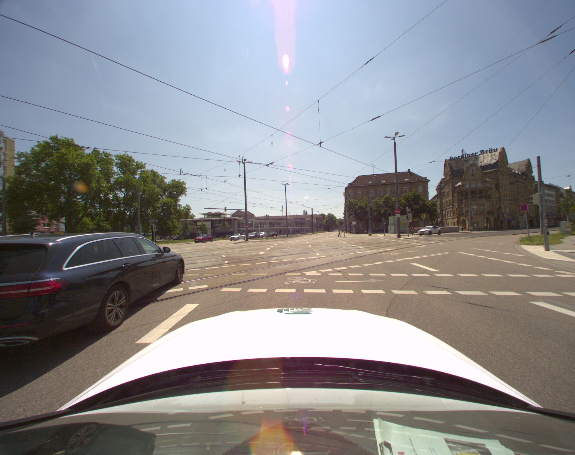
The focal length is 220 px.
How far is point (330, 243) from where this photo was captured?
22.1 metres

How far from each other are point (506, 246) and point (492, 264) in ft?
29.4

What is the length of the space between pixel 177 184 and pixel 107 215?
62.1 ft

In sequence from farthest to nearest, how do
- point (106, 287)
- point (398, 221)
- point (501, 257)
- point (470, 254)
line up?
point (398, 221) → point (470, 254) → point (501, 257) → point (106, 287)

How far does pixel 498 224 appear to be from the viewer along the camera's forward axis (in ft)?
221

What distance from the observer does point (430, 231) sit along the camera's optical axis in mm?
35435

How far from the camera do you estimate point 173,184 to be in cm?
5921

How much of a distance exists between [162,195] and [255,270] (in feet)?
196

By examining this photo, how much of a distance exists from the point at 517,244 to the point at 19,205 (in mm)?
62387

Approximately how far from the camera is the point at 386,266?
8.14 metres

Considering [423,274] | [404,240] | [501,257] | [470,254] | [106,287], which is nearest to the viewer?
[106,287]

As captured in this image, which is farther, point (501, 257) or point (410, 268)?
point (501, 257)

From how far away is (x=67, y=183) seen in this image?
116ft

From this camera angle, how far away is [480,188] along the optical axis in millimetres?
61278

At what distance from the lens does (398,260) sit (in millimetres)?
9431

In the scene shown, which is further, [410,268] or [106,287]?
[410,268]

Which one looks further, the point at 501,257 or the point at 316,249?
the point at 316,249

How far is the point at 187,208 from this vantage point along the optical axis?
2387 inches

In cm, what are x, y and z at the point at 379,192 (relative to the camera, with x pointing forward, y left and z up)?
(7472, -3041, 1146)

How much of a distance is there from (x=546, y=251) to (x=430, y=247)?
5.17 m

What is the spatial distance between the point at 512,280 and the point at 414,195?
59539 mm

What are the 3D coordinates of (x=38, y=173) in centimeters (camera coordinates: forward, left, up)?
(4102, 4831, 986)

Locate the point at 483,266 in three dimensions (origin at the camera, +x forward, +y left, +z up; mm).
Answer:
(7834, -6973, -1462)
